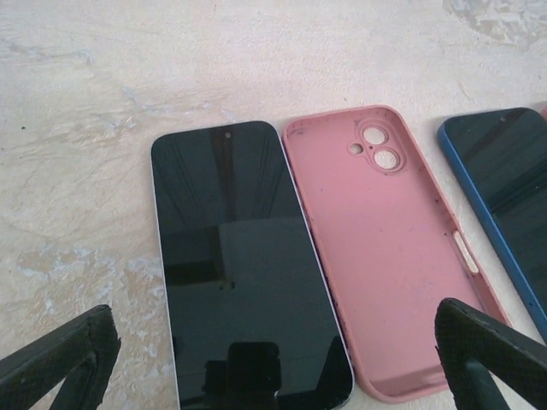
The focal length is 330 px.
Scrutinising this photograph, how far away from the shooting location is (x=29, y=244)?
159 millimetres

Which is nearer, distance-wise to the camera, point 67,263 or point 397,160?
point 67,263

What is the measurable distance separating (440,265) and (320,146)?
0.09 m

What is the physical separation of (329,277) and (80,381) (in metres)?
0.10

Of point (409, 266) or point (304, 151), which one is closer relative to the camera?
point (409, 266)

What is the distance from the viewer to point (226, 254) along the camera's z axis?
155 mm

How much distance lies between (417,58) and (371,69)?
1.59 inches

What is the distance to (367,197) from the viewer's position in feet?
0.59

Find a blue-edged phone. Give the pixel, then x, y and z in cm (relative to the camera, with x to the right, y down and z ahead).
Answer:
[514,189], at (13.7, -0.8, 18.5)

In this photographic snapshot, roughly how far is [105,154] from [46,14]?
0.463 feet

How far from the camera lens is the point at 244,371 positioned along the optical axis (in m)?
0.13

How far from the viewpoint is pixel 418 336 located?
0.486 feet

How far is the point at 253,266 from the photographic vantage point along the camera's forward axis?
0.504ft

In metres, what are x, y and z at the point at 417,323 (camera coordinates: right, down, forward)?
(0.067, 0.055, 0.151)

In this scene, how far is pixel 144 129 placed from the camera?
197 mm

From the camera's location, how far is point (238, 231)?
161 millimetres

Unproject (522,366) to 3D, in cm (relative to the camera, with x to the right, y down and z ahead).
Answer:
(4.7, 3.0, 6.2)

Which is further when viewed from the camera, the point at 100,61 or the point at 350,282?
the point at 100,61

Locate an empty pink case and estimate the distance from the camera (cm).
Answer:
(388, 248), 16.6 cm

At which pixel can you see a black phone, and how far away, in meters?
(244, 265), 0.154 meters
